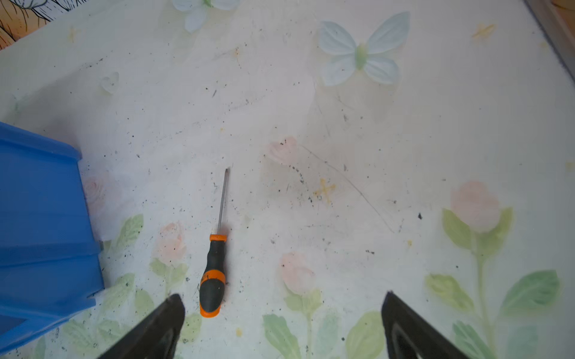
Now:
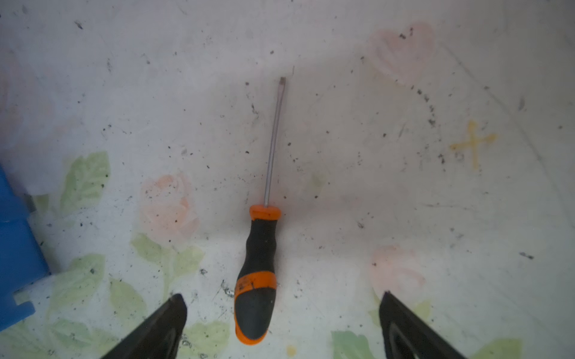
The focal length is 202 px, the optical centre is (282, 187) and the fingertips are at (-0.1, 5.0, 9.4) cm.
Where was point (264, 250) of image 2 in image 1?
[215, 256]
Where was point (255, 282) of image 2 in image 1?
[209, 275]
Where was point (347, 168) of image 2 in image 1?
[262, 210]
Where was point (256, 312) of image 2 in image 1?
[210, 293]
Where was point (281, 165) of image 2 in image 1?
[228, 211]
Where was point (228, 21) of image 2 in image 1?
[203, 147]
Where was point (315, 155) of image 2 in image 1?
[245, 204]
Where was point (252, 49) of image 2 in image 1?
[214, 157]
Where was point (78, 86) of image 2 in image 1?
[133, 183]
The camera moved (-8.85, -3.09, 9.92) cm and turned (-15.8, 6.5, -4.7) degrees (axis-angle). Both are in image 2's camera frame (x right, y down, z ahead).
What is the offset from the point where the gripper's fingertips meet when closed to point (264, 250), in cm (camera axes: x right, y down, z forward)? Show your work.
Same point in image 1: (215, 256)
Lens distortion: small
With the camera's turn undone = (215, 256) rotated by (15.8, -6.5, 4.7) degrees = (189, 193)
Parallax in x = 189 - 264 = -75 px
Pixels from centre = 189 - 282 = -93 px
Depth = (focal length × move right - pixels from centre × move ahead) / parallax = (202 × (-8.85) - (-93) × 9.92) / (-75) = (-1787.7 - (-922.56)) / (-75) = -865.14 / (-75) = 11.5 cm
Right of the camera ≈ -1.1 cm
Down from the camera ≈ 3.4 cm
Offset = (right, down, depth) - fingertips = (-1.1, 3.4, 11.5) - (-0.1, 5.0, 9.4) = (-1.0, -1.6, 2.1) cm
Would the fingertips close on that exact spot? no
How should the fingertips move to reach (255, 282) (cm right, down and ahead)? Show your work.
Same point in image 1: (209, 275)
Lens distortion: small
With the camera's turn undone = (209, 275) rotated by (15.8, -6.5, 4.7) degrees = (184, 210)
Parallax in y = 210 - 282 = -72 px
Pixels from centre = 210 - 187 = 23 px
Depth = (focal length × move down - pixels from centre × move ahead) / parallax = (202 × (-3.09) - 23 × 9.92) / (-72) = (-624.18 - 228.16) / (-72) = -852.34 / (-72) = 11.8 cm
Right of the camera ≈ -1.5 cm
Down from the camera ≈ 5.2 cm
Offset = (right, down, depth) - fingertips = (-1.5, 5.2, 11.8) - (-0.1, 5.0, 9.4) = (-1.4, 0.2, 2.4) cm
Would the fingertips close on that exact spot? no
